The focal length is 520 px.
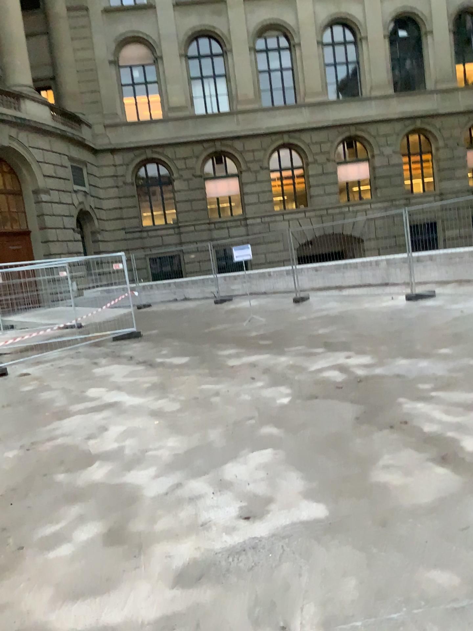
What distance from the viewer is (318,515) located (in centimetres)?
283

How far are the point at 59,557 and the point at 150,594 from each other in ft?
2.27

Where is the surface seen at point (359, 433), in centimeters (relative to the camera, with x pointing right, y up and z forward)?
(95, -95, 399)

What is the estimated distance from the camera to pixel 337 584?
222cm

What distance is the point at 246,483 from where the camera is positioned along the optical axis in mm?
3371

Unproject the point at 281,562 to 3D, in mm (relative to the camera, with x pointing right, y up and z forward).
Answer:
(212, -1184, 2443)

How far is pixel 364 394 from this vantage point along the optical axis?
4.95 meters

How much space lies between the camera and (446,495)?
2861 millimetres

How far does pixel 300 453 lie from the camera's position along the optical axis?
3764 millimetres

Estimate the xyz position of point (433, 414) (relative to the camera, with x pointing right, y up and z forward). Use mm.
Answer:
(1578, -840, 4164)

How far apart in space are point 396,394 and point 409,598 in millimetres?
2851

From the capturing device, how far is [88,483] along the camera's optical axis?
3727 millimetres

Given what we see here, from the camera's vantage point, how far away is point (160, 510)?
3.14 m

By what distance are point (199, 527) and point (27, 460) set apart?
2175mm

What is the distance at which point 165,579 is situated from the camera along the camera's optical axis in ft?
7.97
